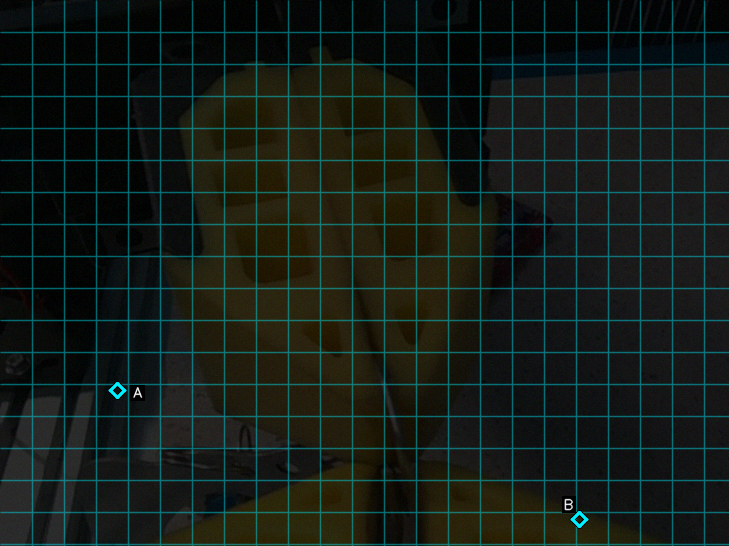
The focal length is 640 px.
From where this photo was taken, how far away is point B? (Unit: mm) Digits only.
71

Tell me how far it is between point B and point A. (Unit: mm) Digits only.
362

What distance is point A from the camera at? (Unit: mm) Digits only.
386

